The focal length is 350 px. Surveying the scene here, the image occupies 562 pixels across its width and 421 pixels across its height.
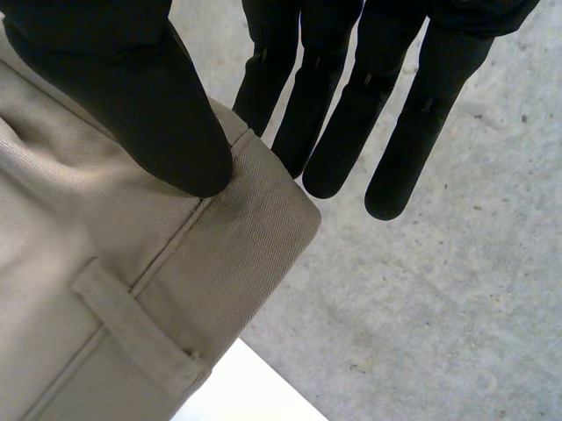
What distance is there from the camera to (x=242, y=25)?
0.665 meters

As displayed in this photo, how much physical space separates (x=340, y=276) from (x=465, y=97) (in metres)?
0.361

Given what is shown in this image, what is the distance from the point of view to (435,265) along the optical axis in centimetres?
56.6

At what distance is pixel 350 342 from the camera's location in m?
0.609

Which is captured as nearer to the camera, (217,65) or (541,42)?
(541,42)

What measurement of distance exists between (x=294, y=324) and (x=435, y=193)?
33.8cm

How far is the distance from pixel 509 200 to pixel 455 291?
166 mm

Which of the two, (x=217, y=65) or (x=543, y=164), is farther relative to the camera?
(x=217, y=65)

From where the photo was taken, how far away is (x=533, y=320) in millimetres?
521

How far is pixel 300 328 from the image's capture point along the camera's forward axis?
637 mm

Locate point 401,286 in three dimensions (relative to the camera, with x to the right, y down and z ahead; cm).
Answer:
(20.9, 13.3, 58.3)

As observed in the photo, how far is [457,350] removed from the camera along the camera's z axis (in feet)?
1.820

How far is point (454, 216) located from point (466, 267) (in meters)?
0.085

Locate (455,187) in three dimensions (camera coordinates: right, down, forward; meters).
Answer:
(0.286, -0.033, 0.556)

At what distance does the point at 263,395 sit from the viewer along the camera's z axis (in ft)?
1.861

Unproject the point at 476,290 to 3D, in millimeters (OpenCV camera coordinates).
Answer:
(316, 133, 547)

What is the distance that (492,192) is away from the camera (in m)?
0.539

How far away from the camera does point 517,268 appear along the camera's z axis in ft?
1.733

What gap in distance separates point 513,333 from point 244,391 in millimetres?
428

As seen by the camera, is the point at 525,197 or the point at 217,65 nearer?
the point at 525,197

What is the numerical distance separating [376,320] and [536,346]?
235mm
